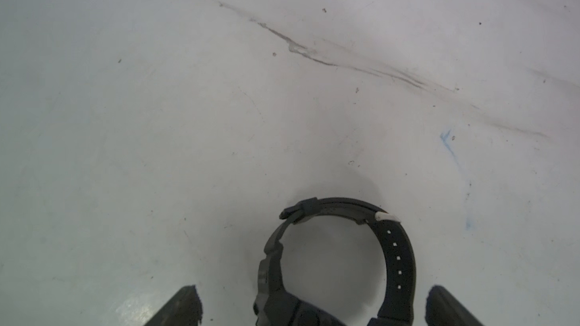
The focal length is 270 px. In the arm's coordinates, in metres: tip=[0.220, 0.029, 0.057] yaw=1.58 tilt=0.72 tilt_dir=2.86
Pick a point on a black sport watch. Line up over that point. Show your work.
Black sport watch: at (337, 287)
Spot straight below the gripper: (285, 270)
Offset right in the image ≈ 0.028 m
Offset up in the image ≈ -0.009 m
Image right, in the arm's axes = (cos(yaw), sin(yaw)) = (cos(1.58), sin(1.58)) = (-0.009, 1.000)
Image up, in the arm's axes = (-sin(yaw), cos(yaw)) = (-1.000, -0.009)
Move = offset right × image right + offset up × image up = 0.028 × (-0.009, 1.000) + (-0.009) × (-1.000, -0.009) = (0.009, 0.028) m
Goal = tip + move = (0.220, 0.029) + (0.009, 0.028) = (0.229, 0.057) m
Length of the move = √(0.009² + 0.028²) = 0.029 m
Lined up to begin with (within 0.02 m)? 0.029 ≥ 0.02, so no
